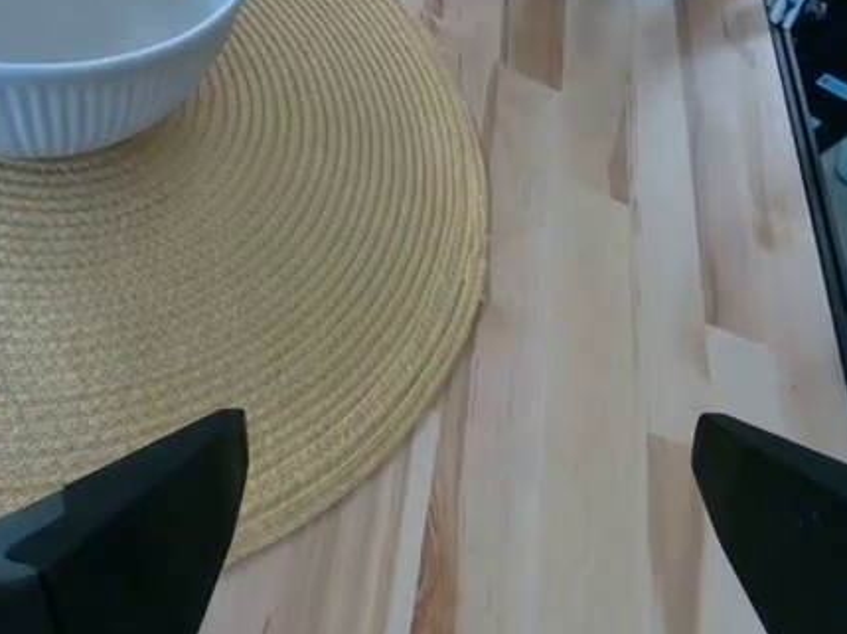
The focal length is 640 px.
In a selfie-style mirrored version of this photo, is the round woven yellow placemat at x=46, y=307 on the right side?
Yes
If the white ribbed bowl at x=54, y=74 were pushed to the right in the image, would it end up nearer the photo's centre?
Yes
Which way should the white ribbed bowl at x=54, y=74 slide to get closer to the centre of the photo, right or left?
Right
